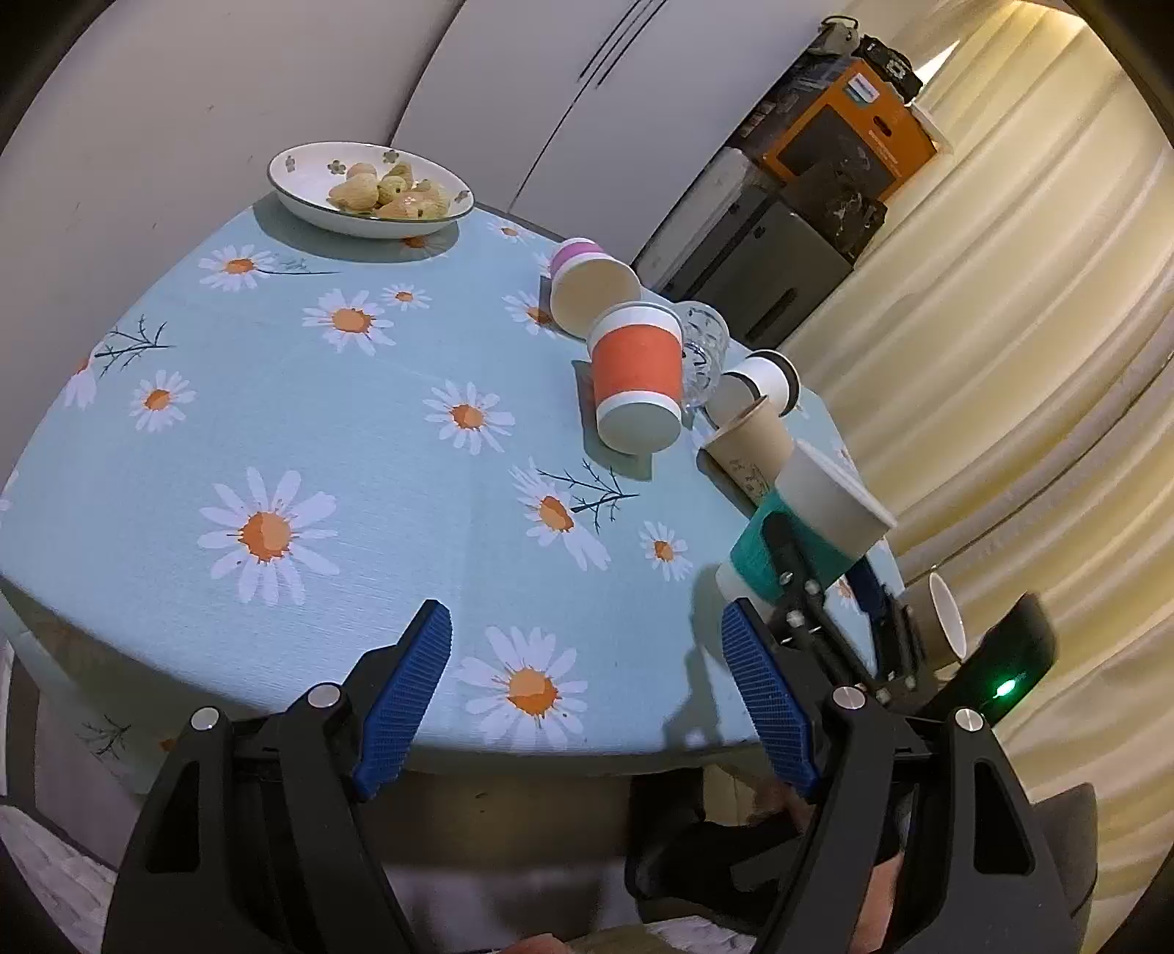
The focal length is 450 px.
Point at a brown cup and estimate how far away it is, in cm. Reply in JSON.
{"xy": [752, 448], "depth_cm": 32.7}
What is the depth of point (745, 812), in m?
0.635
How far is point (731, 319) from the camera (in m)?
1.224
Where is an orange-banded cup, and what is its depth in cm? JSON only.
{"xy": [633, 343], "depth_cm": 29.0}
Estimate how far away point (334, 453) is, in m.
0.195
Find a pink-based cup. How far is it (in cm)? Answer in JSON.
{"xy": [588, 279], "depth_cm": 32.9}
